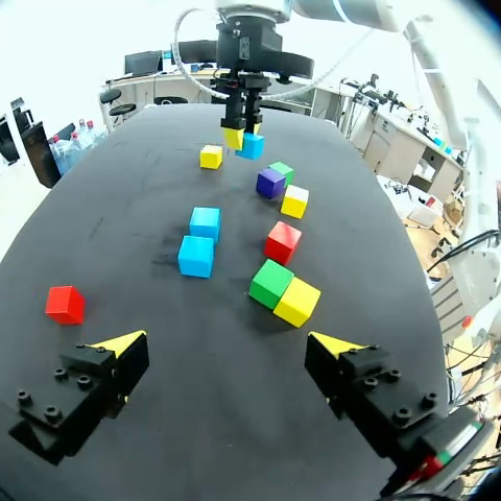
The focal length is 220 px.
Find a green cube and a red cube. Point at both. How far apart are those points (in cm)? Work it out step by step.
Green cube: pixel (270, 282), depth: about 19.4 cm
Red cube: pixel (284, 237), depth: about 22.7 cm
Offset in the image plane: about 4.8 cm
Depth offset = 22.7 - 19.4 = 3.3 cm
Total distance = sqrt(offset in the image plane^2 + depth offset^2) = sqrt(4.8^2 + 3.3^2) = 5.8 cm
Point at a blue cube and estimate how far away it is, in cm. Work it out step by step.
Position in the image: (196, 253)
Opposite edges: (193, 275), (198, 237)
Span in the image = sqrt((198 - 193)^2 + (275 - 237)^2) = 38 px
True span: about 3.9 cm
Distance from the camera = focal length * true span / span in the image = 220 * 3.9 / 38 = 22.6 cm
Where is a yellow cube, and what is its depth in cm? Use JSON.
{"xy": [297, 302], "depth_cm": 18.3}
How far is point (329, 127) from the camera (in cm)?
57.8
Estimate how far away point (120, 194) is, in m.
0.309
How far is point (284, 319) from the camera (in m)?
0.202
